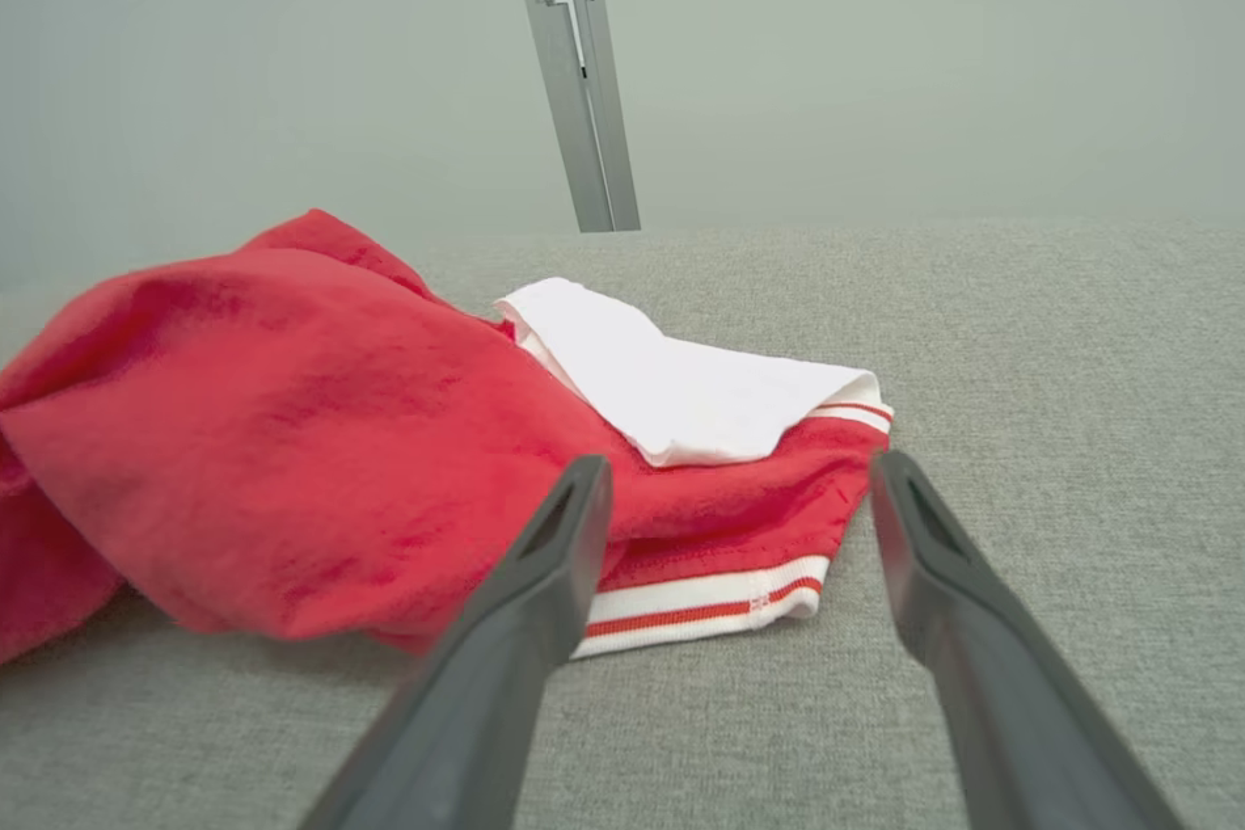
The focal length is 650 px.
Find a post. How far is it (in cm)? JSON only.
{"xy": [578, 93], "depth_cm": 64.2}
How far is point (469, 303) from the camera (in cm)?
33.0
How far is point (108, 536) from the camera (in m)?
0.141
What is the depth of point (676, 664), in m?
0.168
